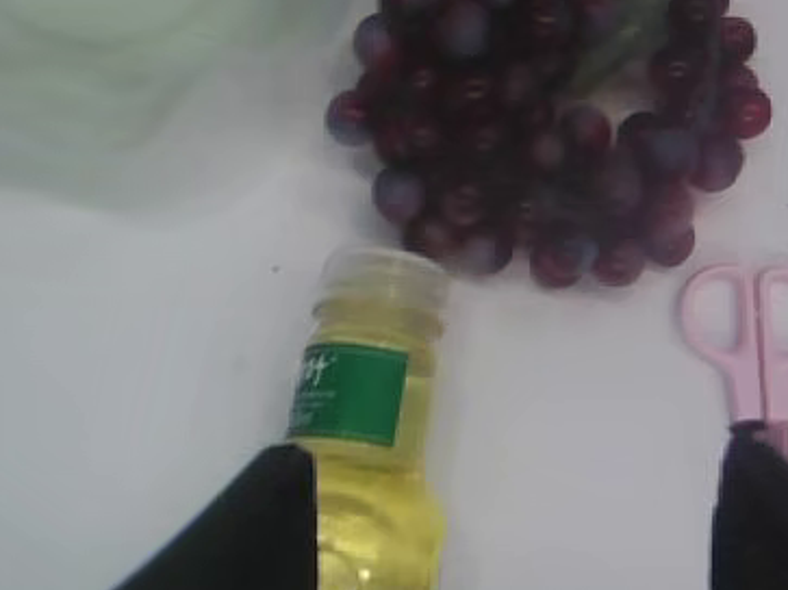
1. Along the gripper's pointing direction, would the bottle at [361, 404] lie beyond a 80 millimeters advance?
yes
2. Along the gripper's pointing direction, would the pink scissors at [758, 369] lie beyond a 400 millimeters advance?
no
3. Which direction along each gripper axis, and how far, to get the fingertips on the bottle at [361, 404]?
left 4.1 centimeters, then down 7.7 centimeters, then forward 16.0 centimeters
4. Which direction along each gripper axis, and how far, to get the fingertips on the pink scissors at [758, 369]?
right 8.5 centimeters, then down 9.8 centimeters, then forward 22.1 centimeters
